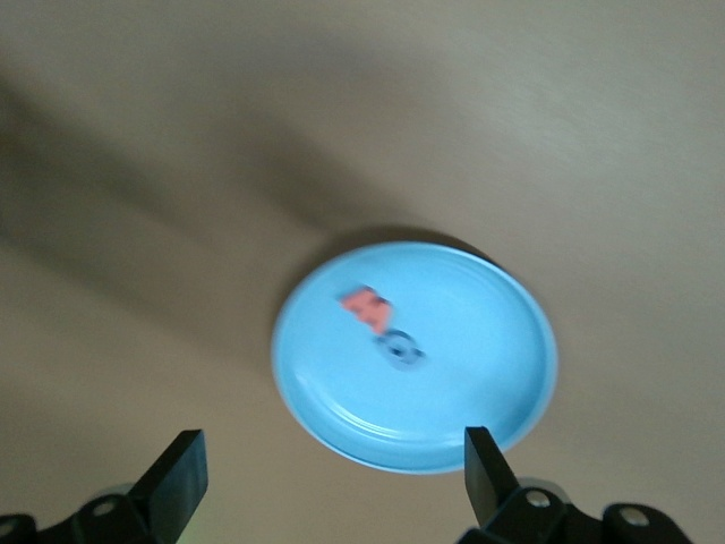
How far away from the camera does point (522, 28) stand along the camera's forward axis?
0.24 meters

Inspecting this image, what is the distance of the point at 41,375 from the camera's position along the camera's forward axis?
385 millimetres

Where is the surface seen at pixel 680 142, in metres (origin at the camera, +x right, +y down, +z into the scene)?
(0.181, -0.076, 0.249)

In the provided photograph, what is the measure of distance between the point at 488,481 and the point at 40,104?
342 mm

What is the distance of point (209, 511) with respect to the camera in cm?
43.5

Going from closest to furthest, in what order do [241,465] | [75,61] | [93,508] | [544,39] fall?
[93,508] < [544,39] < [75,61] < [241,465]

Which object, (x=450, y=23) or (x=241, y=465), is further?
(x=241, y=465)

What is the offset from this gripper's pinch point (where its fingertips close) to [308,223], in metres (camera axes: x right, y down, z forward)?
(-0.027, -0.094, 0.134)

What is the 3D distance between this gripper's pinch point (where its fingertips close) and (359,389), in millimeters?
182

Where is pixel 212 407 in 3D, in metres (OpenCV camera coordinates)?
(-0.132, 0.115, 0.376)

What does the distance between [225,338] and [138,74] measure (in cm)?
19.3

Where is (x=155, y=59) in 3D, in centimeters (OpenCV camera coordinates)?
(-12.8, -13.1, 26.5)

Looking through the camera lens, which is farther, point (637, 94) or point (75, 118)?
point (75, 118)

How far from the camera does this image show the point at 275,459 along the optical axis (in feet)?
1.29

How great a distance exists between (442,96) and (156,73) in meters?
0.18

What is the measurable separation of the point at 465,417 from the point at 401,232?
0.516 feet

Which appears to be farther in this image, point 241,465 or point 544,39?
point 241,465

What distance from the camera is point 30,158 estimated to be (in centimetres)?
30.1

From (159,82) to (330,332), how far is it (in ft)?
0.65

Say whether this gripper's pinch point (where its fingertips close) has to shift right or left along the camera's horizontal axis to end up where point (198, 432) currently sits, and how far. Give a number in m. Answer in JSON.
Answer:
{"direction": "left", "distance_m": 0.044}

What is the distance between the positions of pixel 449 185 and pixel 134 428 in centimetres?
35.3

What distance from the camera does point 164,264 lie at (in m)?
0.32

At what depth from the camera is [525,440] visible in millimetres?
351

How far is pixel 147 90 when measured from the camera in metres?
0.27

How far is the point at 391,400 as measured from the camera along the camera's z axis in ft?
1.13

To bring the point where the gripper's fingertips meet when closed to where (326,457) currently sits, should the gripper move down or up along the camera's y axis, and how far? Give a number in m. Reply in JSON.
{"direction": "down", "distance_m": 0.102}

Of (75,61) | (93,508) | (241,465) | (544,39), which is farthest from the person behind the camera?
(241,465)
